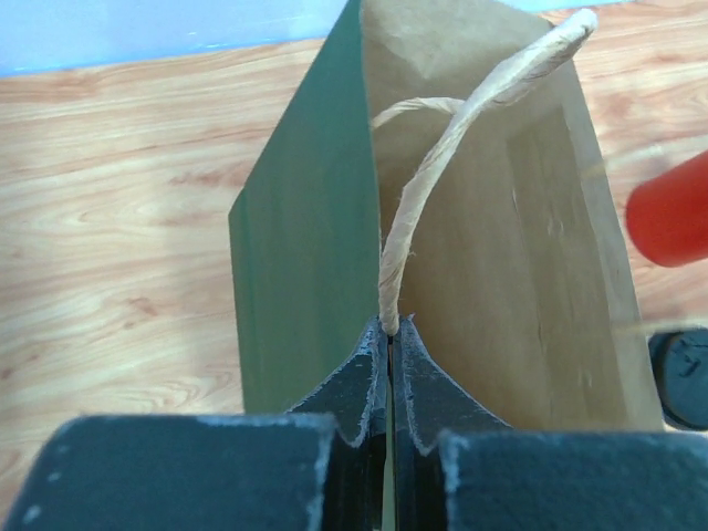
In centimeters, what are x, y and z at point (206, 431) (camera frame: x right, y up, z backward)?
(-1.0, -1.2, -3.4)

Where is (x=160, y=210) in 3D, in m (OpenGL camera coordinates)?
(-0.177, 0.051, -0.458)

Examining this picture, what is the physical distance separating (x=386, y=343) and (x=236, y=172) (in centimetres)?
39.3

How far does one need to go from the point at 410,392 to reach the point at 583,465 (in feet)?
0.187

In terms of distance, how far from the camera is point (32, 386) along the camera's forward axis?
1.351 ft

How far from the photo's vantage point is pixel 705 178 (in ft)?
1.374

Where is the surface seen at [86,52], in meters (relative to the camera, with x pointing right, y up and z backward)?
(-0.247, 0.198, -0.466)

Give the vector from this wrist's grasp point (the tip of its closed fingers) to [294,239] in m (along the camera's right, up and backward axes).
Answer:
(-0.037, 0.030, -0.065)

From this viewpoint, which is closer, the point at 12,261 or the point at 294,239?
the point at 294,239

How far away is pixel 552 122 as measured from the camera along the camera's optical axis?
0.236 meters

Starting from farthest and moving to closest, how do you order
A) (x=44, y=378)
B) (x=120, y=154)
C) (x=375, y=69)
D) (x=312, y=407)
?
(x=120, y=154) > (x=44, y=378) > (x=375, y=69) > (x=312, y=407)

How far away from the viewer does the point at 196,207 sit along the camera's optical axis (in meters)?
0.463

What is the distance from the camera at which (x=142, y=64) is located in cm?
48.8

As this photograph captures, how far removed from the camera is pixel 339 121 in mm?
178

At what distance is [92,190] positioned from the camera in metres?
0.454

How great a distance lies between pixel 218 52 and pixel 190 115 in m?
0.077

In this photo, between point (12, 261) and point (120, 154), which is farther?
point (120, 154)

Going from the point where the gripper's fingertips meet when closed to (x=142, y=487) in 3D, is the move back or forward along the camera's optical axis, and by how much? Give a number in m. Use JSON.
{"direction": "back", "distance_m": 0.117}

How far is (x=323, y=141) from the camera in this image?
18.9cm

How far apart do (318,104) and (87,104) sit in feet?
1.218

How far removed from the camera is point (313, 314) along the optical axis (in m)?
0.192

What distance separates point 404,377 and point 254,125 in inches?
17.38

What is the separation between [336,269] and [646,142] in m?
0.548

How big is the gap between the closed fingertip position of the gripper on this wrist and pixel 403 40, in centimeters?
12.6

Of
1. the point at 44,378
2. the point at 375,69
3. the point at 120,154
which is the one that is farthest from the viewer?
the point at 120,154

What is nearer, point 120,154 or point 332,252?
point 332,252

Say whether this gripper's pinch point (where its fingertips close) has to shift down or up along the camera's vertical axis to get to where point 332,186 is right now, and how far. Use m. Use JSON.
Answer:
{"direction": "up", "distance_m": 0.048}
